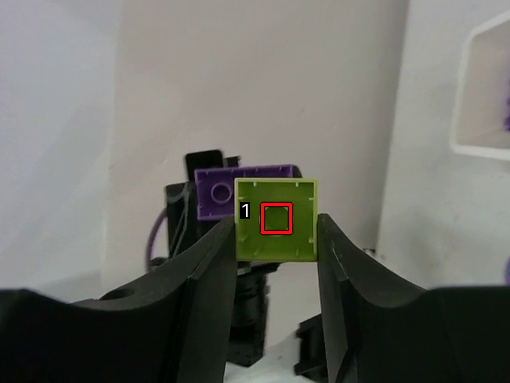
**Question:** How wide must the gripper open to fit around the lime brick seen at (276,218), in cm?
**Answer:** roughly 3 cm

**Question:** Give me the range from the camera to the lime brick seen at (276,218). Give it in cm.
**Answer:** roughly 14 cm

